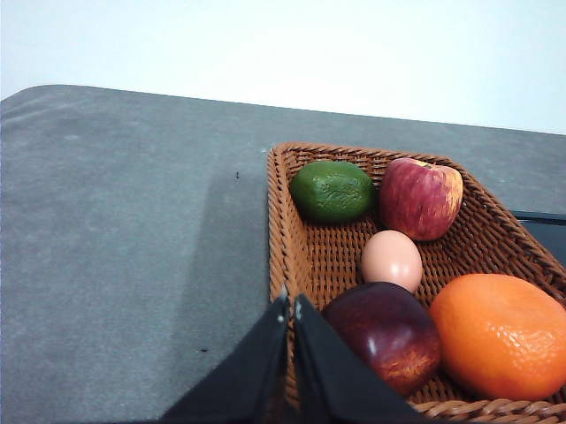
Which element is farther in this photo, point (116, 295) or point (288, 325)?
point (116, 295)

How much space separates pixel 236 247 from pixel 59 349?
5.92 inches

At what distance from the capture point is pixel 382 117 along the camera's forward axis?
74.7cm

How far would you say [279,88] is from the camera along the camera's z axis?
708 mm

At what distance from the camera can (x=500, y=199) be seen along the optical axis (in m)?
0.505

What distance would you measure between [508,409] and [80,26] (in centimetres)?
73.8

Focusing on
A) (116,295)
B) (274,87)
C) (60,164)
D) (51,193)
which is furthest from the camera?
(274,87)

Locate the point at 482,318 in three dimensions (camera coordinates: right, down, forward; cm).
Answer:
(10.1, 5.7, 21.6)

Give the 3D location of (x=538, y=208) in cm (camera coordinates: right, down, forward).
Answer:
(30.0, -0.4, 49.7)

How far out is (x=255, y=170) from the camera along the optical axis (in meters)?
0.488

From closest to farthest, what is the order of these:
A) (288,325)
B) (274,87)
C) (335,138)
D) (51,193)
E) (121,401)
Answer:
(288,325)
(121,401)
(51,193)
(335,138)
(274,87)

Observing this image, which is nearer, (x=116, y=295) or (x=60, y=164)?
(x=116, y=295)

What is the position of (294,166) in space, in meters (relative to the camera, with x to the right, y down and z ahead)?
(0.000, -0.045, 0.399)

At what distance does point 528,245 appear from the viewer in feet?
0.967

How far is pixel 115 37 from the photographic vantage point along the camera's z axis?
64.9cm

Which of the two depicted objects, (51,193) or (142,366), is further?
(51,193)

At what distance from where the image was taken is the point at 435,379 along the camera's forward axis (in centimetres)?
24.2

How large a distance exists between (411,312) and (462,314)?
0.035 m

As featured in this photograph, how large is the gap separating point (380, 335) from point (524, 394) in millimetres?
81

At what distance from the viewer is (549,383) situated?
0.202 meters

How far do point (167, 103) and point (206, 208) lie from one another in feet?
1.106

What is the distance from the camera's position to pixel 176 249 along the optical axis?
0.339 meters

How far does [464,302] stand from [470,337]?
2.1 cm
